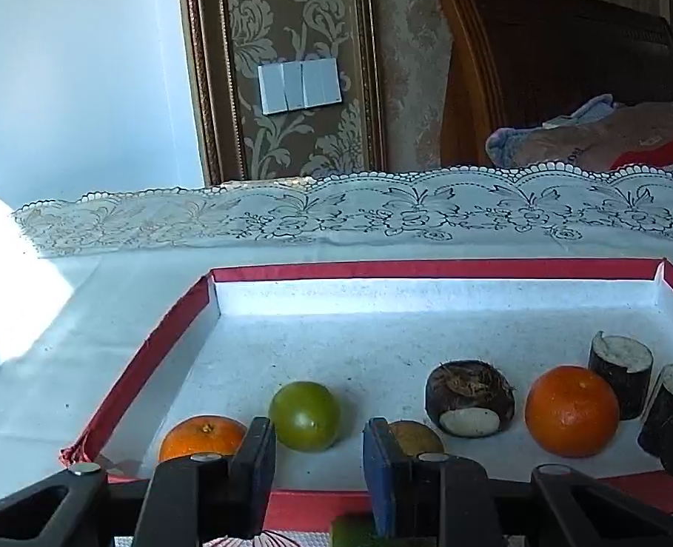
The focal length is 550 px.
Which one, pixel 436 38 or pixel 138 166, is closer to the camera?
pixel 138 166

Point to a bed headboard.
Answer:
(547, 64)

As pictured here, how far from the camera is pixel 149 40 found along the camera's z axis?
0.83m

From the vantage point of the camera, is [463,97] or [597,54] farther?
[597,54]

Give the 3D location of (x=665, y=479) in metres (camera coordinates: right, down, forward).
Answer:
(0.126, 0.076, 0.172)

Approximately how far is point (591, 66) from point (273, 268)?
160.8cm

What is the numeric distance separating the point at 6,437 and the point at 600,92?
1818 mm

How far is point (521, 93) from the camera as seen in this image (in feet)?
4.22

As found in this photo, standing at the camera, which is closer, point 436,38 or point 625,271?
point 625,271

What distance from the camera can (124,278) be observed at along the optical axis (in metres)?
0.45

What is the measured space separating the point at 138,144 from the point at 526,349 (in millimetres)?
779

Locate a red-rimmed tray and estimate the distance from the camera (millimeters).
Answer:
[436, 270], 354 millimeters

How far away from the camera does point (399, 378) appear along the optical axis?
0.976 feet

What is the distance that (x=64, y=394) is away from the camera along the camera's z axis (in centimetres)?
29.9

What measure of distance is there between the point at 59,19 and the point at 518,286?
2.632ft

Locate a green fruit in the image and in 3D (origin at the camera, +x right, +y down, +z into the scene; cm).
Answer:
(304,417), at (-1.4, 6.2, 23.5)

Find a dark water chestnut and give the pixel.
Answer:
(469,398)

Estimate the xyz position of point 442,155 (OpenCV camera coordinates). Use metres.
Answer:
(0.261, -0.293, 1.330)

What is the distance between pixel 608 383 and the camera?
0.24m

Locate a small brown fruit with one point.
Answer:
(414, 435)

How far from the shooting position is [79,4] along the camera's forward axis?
0.75 metres

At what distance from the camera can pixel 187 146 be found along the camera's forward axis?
910 millimetres
